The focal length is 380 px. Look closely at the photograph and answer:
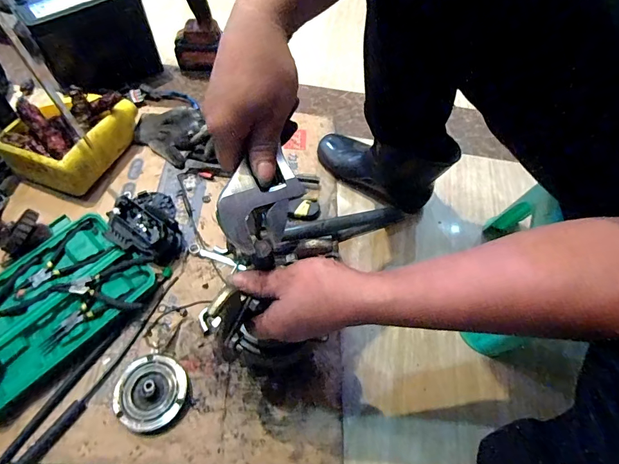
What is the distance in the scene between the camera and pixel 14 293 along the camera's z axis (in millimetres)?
611

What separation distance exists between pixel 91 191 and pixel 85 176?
0.062 metres

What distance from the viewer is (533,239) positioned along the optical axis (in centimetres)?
30.2

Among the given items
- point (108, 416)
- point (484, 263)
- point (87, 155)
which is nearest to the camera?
point (484, 263)

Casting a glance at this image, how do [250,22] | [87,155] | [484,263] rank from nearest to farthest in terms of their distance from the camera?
1. [250,22]
2. [484,263]
3. [87,155]

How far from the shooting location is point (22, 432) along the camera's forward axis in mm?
524

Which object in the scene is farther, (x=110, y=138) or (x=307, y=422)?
(x=110, y=138)

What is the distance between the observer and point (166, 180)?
0.750m

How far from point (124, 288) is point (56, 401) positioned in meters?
0.183

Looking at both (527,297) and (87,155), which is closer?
(527,297)

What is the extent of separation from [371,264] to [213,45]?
0.643m

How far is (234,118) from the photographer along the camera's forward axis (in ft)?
0.892

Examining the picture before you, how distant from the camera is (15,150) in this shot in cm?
65.8

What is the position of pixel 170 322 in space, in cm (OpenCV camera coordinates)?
(-23.1, 14.9, 61.6)

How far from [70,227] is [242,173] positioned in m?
0.523

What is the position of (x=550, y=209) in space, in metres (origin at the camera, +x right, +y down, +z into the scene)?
(0.310, -0.030, 0.499)

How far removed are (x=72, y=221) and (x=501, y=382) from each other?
0.771 m

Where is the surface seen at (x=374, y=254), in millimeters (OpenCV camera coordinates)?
(118, 41, 697)

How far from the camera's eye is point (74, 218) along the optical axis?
2.220ft

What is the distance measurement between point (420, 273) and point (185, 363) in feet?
1.425

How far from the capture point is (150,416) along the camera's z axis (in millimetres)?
529

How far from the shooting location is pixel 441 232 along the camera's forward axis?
28.51 inches

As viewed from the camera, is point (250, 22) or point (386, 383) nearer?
point (250, 22)
